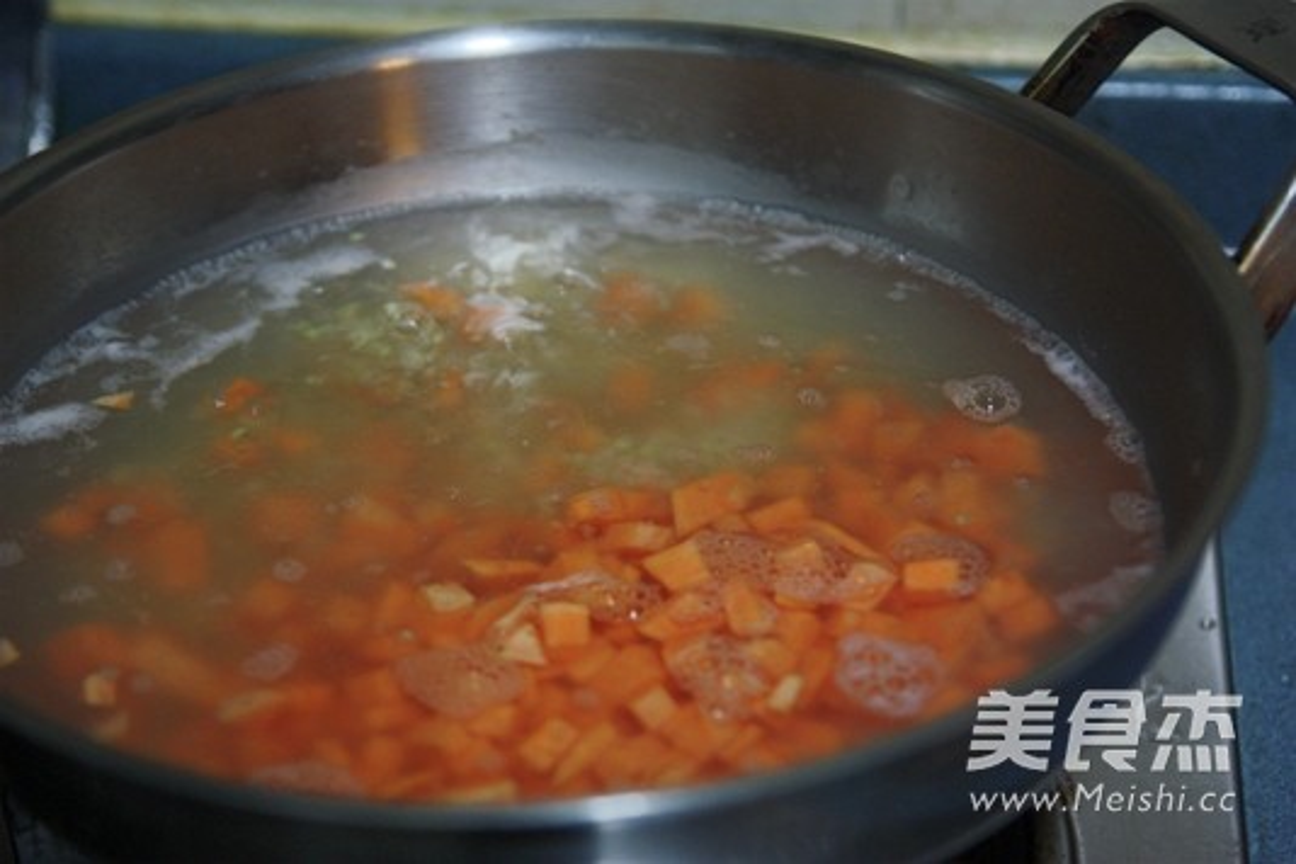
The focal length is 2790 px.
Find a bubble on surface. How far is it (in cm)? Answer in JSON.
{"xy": [459, 678], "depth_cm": 58.5}
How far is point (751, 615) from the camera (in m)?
0.595
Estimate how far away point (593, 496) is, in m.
0.641
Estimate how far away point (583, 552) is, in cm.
62.0
